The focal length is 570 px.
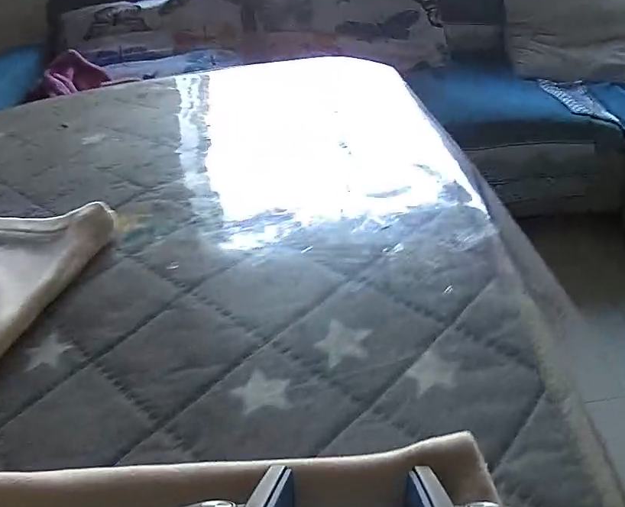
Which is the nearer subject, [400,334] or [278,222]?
[400,334]

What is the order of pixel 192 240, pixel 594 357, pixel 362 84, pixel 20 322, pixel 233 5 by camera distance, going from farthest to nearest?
1. pixel 233 5
2. pixel 362 84
3. pixel 192 240
4. pixel 20 322
5. pixel 594 357

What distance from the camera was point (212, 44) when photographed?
1730 millimetres

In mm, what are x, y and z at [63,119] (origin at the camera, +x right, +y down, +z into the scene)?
(-242, -138, 506)

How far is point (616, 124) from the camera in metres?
1.409

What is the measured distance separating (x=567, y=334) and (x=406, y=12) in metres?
1.763

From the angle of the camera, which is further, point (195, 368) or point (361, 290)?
point (361, 290)

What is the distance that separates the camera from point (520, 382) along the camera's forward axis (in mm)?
199

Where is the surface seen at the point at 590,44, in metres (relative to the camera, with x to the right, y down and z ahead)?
(0.968, -0.793, 1.771)

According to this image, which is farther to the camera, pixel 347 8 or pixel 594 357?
pixel 347 8

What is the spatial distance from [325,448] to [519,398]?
7.4 centimetres

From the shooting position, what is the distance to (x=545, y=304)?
23.7cm

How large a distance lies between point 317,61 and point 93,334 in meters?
0.444

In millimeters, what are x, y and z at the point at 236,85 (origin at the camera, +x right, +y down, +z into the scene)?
(-75, -166, 534)

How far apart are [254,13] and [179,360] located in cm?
173.6

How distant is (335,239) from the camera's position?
0.941ft

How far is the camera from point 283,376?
0.208 m

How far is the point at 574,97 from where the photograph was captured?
61.36 inches

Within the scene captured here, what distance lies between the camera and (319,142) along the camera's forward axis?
398 millimetres

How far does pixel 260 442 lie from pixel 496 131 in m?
1.378

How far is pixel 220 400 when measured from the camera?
0.199 meters

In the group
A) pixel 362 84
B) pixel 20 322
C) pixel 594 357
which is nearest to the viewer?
pixel 594 357

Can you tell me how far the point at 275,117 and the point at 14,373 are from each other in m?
0.294
